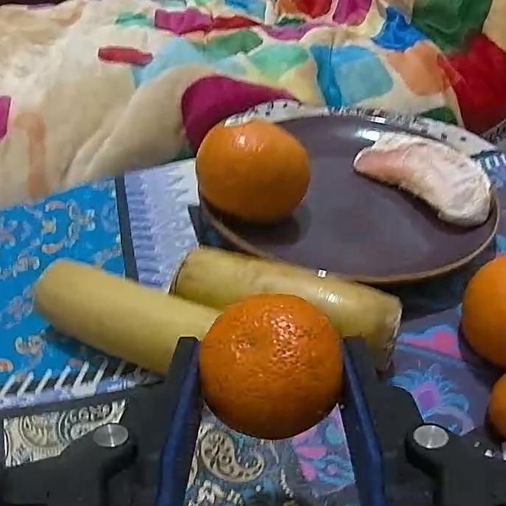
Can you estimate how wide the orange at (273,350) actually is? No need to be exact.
34 mm.
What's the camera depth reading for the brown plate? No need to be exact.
276 mm.
